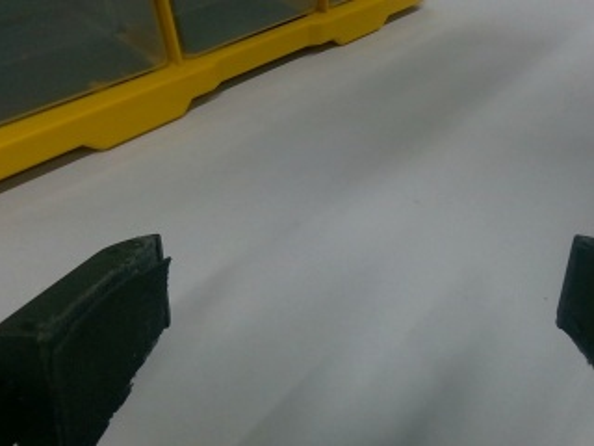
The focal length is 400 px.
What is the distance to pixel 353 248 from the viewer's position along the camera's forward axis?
177 mm

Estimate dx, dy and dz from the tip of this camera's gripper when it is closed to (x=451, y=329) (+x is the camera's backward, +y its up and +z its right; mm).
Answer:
(-37, -33, 41)

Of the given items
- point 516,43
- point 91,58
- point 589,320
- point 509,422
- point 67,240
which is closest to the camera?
point 589,320

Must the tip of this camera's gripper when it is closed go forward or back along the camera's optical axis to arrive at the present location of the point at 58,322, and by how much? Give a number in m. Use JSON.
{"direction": "back", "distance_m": 0.056}

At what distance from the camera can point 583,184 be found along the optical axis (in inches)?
8.00

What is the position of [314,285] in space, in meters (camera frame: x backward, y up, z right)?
(-0.165, -0.025, 0.008)

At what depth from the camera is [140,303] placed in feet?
0.248

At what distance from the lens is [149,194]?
20.2 centimetres

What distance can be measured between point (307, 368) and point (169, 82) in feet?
0.563

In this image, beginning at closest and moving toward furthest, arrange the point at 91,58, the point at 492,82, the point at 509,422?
1. the point at 509,422
2. the point at 91,58
3. the point at 492,82

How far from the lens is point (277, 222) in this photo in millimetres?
188

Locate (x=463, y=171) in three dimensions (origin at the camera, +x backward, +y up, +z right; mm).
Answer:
(-211, 28, 90)

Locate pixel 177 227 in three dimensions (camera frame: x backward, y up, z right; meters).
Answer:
(-0.187, -0.002, -0.054)

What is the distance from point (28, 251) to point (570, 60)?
1.235 ft

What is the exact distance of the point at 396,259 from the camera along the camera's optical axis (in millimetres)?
173

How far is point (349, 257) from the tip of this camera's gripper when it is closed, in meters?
0.062

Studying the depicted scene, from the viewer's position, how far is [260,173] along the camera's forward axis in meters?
0.211

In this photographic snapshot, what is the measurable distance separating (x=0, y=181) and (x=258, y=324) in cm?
15.5

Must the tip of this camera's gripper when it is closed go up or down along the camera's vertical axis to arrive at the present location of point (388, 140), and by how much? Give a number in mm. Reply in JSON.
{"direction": "up", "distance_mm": 55}

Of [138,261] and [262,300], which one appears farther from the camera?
[262,300]

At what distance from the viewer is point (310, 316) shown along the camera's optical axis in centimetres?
15.5

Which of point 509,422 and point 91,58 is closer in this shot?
point 509,422

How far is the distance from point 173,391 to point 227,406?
0.019m

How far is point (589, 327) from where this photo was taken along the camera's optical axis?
7.1 centimetres

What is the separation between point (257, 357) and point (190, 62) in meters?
0.176

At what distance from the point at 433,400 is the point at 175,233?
0.126m

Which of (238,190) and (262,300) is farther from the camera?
(238,190)
